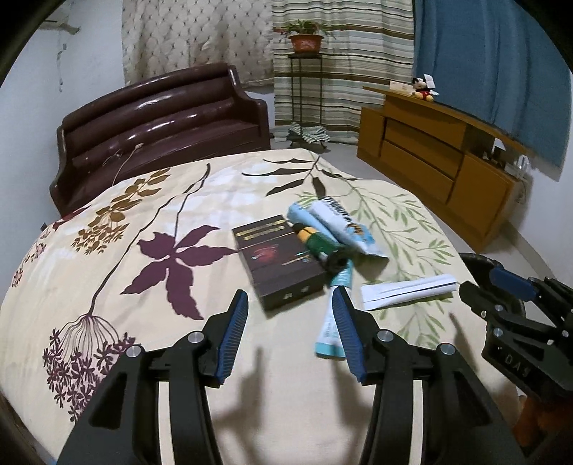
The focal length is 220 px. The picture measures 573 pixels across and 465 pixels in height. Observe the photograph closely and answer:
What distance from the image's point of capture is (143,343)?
0.466 ft

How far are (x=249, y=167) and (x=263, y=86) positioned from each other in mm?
2154

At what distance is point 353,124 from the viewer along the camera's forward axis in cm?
195.6

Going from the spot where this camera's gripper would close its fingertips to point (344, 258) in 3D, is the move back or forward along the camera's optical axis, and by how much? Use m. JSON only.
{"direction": "forward", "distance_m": 0.052}

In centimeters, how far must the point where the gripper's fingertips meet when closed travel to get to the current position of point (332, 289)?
6.0

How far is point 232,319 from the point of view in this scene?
0.09 m

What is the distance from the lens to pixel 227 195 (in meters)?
0.30

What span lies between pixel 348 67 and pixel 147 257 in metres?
2.25

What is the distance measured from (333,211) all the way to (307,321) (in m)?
0.12

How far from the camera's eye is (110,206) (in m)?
0.32

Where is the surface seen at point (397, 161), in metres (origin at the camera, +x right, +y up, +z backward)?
(0.792, 0.586, -1.409)

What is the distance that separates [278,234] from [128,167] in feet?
5.19

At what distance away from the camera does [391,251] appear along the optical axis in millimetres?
215

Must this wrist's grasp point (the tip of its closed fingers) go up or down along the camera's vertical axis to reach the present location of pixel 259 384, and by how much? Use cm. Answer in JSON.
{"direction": "down", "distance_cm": 6.5}

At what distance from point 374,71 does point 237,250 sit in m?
2.21

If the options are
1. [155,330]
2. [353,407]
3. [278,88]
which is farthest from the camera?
[278,88]

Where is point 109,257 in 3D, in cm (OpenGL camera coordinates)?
(-23.5, -2.2, -21.5)

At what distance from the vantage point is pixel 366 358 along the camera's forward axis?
0.07 m

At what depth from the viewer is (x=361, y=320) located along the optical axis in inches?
3.44

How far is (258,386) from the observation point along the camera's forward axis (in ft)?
0.42

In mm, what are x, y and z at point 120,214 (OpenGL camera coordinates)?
(-282, 44, -284)

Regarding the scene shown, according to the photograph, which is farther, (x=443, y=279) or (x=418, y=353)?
(x=443, y=279)

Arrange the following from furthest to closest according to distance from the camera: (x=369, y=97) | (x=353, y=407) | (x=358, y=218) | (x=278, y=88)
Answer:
1. (x=278, y=88)
2. (x=369, y=97)
3. (x=358, y=218)
4. (x=353, y=407)

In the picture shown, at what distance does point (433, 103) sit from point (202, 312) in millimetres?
1610

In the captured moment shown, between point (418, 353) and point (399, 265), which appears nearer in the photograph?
point (418, 353)

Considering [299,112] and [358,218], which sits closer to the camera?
[358,218]

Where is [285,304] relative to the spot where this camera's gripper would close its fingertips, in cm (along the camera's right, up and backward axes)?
(-0.3, -1.7, -4.4)
